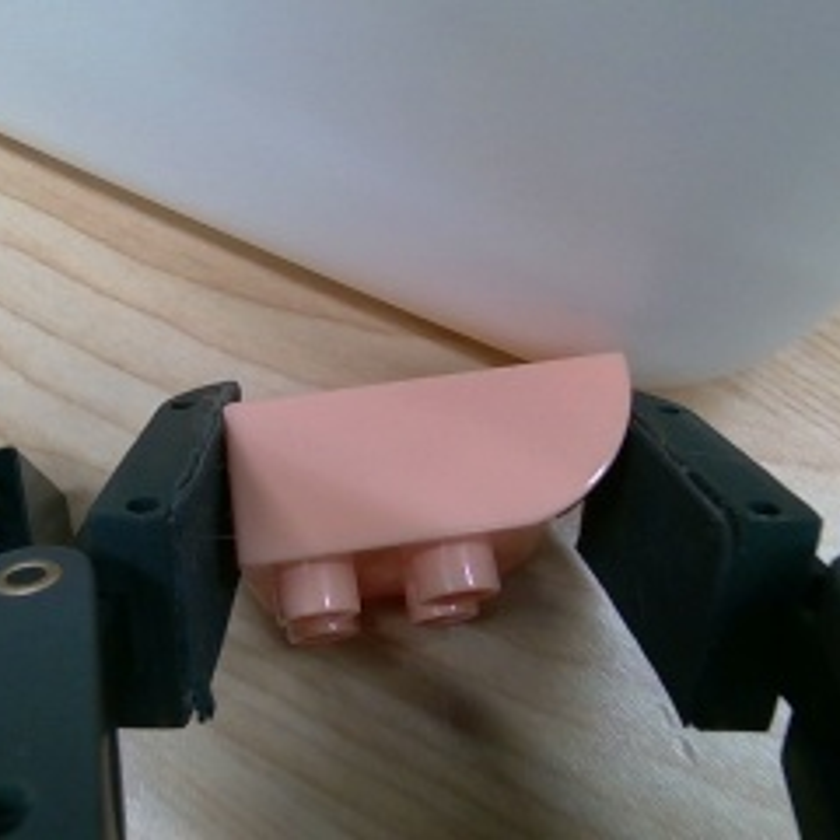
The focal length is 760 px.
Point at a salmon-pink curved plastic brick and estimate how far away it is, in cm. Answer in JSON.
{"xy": [404, 481], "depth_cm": 8.1}
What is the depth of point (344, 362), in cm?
12.6
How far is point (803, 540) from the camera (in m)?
0.069
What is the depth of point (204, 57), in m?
0.090
